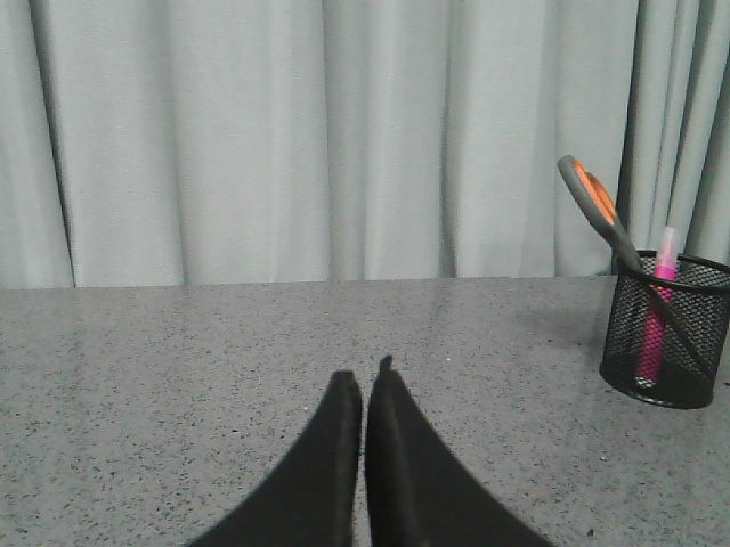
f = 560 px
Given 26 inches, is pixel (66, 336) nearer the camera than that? yes
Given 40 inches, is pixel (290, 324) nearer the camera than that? yes
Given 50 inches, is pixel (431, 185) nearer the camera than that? yes
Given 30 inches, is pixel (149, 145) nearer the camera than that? yes
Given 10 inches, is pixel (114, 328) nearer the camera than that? no
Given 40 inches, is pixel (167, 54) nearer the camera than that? yes
